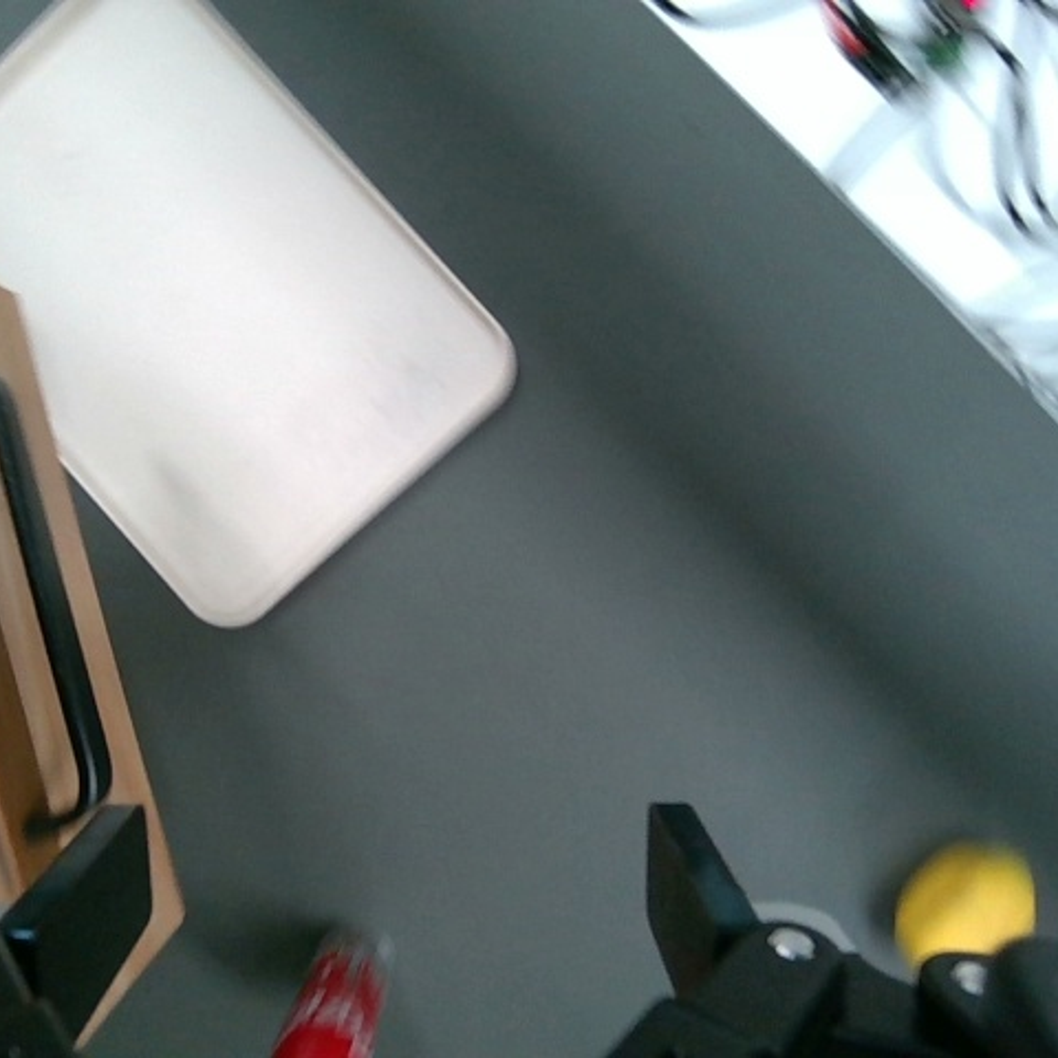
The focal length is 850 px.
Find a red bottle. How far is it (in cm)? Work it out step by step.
Position in the image: (333, 1003)
Edge pixels: (300, 990), (382, 1007)
Size in the image = sqrt((382 - 300)^2 + (1007 - 990)^2) = 84 px
Physical size ≈ 4.9 cm
Distance from the camera = focal length * physical size / size in the image = 850 * 4.9 / 84 = 49.6 cm
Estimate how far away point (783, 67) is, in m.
0.525
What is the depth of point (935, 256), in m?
0.522
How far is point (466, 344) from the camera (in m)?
0.545
